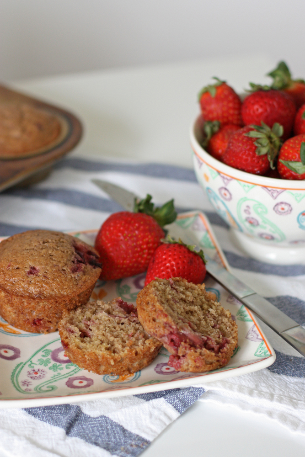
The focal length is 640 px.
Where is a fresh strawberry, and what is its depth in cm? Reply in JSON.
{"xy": [131, 239], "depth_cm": 41.1}
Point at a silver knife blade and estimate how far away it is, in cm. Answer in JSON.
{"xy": [117, 193], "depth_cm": 48.9}
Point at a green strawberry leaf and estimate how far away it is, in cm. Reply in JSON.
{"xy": [267, 140], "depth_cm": 40.1}
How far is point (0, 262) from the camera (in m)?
0.39
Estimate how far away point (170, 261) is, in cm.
39.3
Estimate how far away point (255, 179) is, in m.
0.40
